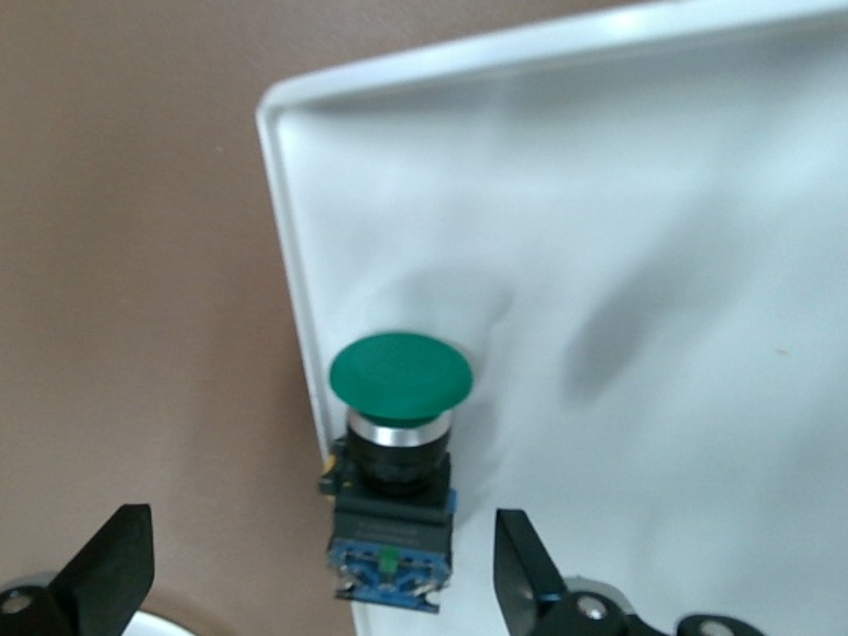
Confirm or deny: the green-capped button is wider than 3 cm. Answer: Yes.
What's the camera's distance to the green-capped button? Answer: 21.3 cm.
